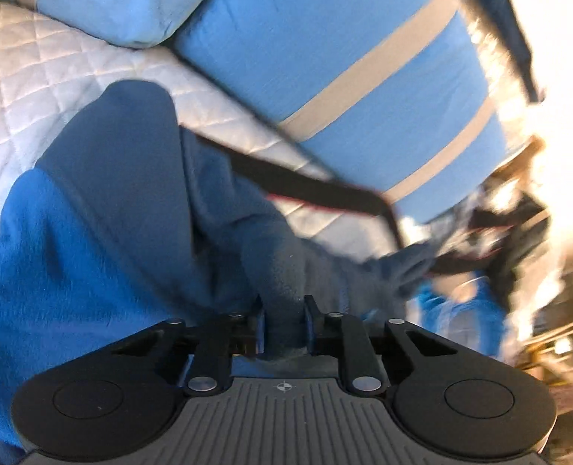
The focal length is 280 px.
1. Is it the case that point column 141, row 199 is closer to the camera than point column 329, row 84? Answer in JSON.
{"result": true}
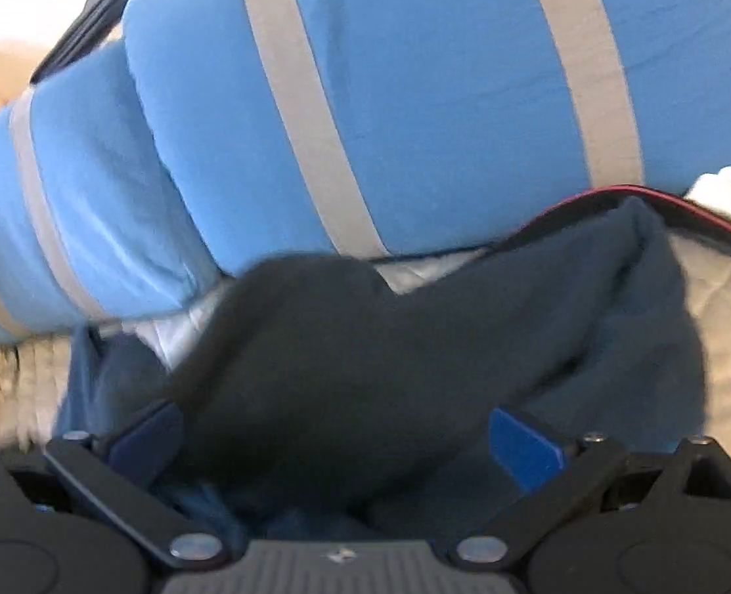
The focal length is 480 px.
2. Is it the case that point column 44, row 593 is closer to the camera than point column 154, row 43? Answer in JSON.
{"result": true}
